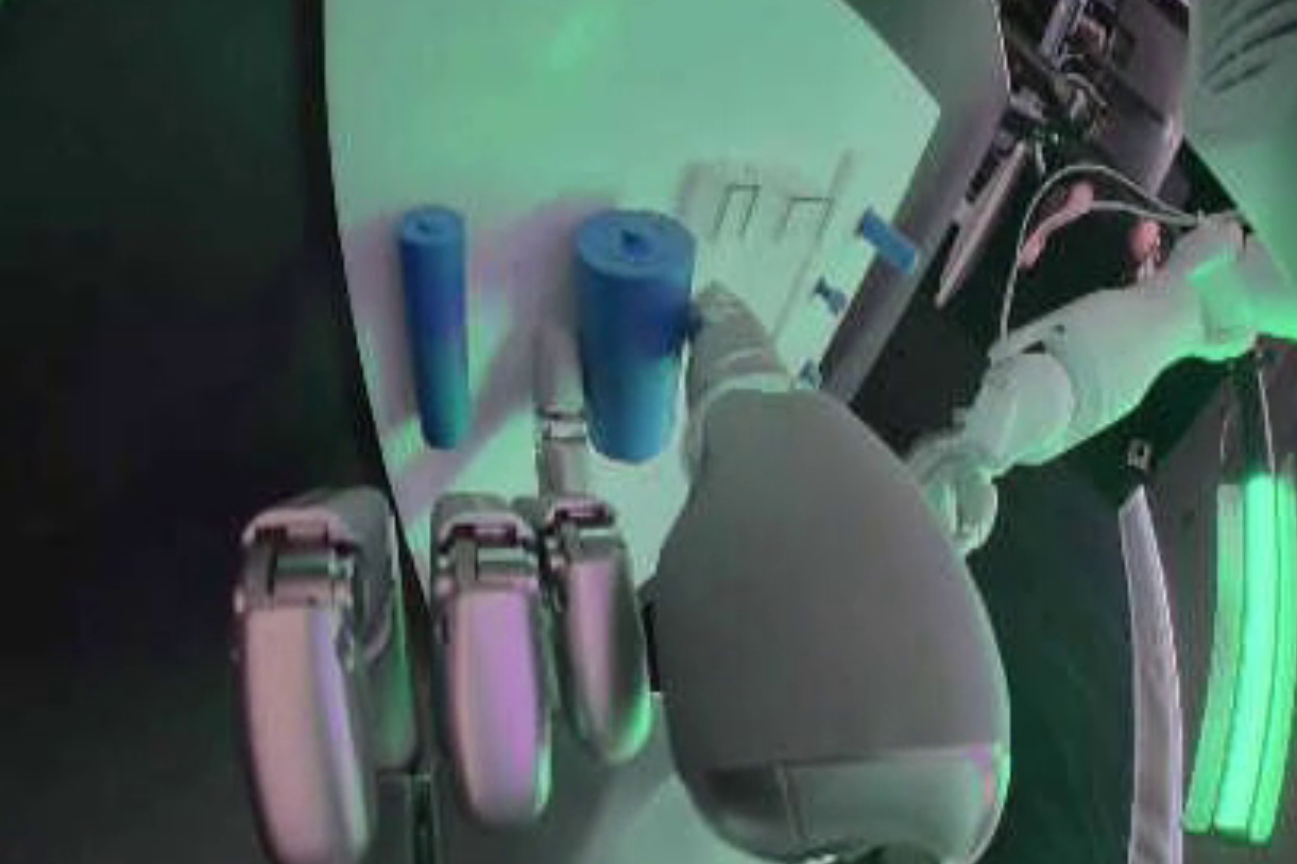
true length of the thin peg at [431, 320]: 4.8 centimeters
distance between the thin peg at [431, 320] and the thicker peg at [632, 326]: 5.2 centimeters
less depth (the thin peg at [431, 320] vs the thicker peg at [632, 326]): the thin peg
